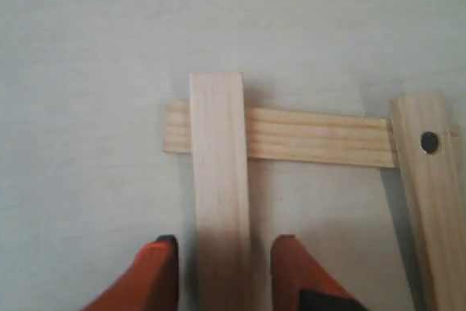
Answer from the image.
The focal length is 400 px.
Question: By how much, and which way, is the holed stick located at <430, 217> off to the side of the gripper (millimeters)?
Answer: The left-right offset of the holed stick located at <430, 217> with respect to the end effector is 70 millimeters to the right.

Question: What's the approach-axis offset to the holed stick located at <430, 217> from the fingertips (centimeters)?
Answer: Along the tool axis, the holed stick located at <430, 217> sits beyond the tool tip by 2 centimeters.

